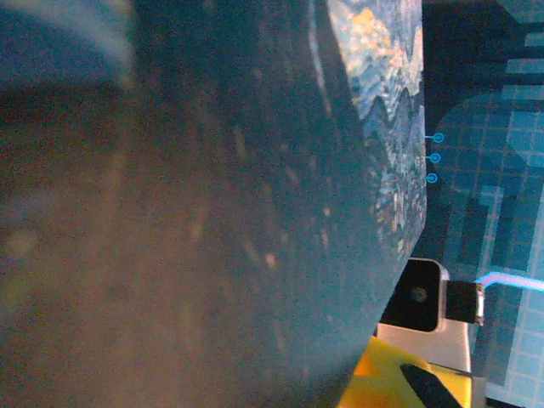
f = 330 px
- Give the depth of the spot at pixel <467, 87> relative to the camera.
(A) 942 mm
(B) 577 mm
(C) 2507 mm
(D) 1537 mm
- (B) 577 mm
- Tell me if the spot at pixel <367, 356> is beyond 90 mm from the camera.
(A) No
(B) Yes
- (A) No
- The spot at pixel <506, 382> is how far from the camera?
(A) 560 mm
(B) 373 mm
(C) 842 mm
- (A) 560 mm
